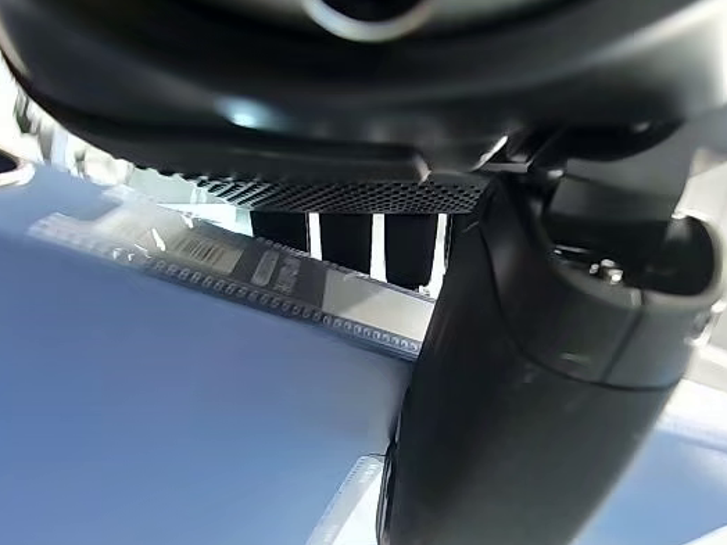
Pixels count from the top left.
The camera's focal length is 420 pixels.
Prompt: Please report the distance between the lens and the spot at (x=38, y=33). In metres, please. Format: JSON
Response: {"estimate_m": 0.047}

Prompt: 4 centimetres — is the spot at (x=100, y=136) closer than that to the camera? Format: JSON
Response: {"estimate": false}

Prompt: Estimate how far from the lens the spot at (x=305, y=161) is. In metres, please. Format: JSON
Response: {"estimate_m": 0.062}

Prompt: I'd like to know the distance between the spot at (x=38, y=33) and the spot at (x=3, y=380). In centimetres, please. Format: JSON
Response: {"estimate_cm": 10.1}

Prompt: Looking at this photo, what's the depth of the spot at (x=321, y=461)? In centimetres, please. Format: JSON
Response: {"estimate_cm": 12.3}

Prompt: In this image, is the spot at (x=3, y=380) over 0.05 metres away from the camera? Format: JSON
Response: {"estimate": true}

